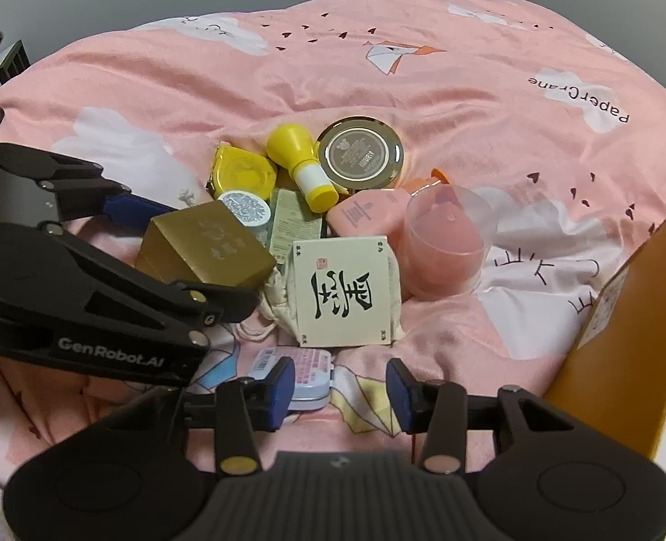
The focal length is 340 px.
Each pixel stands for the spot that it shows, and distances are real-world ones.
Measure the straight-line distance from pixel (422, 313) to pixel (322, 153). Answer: Approx. 15.3 centimetres
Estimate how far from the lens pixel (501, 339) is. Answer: Approx. 19.0 centimetres
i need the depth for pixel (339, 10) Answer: Approx. 50.0 centimetres
